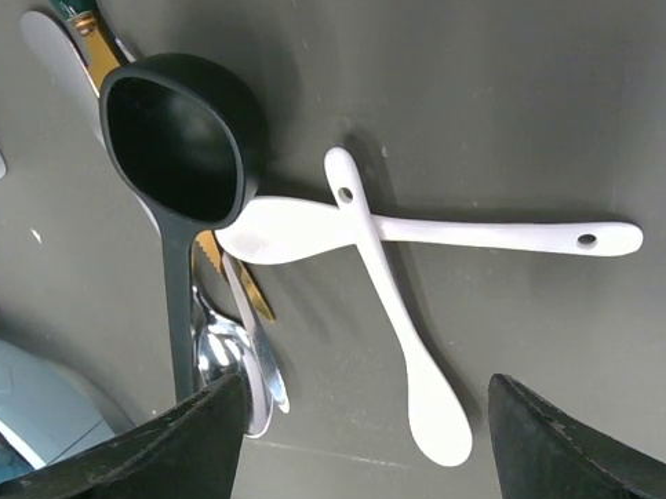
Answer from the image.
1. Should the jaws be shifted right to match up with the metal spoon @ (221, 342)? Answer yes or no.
no
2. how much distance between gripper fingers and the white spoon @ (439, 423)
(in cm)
6.6 cm
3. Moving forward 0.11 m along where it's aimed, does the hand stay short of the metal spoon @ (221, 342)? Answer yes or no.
no
